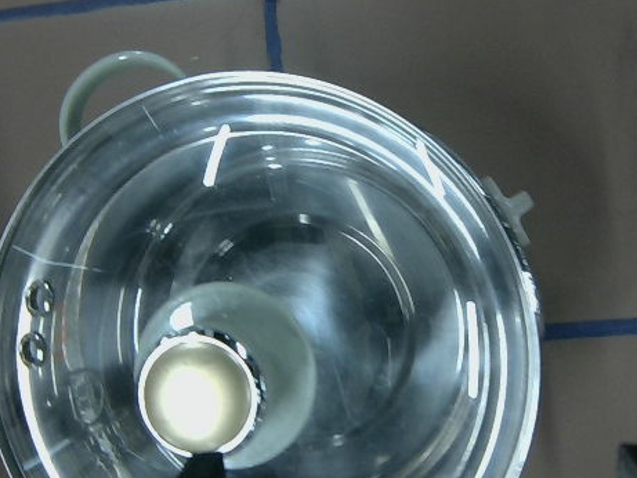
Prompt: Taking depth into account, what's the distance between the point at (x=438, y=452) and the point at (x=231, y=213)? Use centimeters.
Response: 16.2

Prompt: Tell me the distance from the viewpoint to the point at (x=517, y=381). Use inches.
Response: 10.5

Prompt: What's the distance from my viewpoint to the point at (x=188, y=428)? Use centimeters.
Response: 22.0

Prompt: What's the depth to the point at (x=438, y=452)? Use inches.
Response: 12.2

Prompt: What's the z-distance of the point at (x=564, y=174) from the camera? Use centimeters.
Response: 38.3

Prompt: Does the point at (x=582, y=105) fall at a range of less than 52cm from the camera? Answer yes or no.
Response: Yes

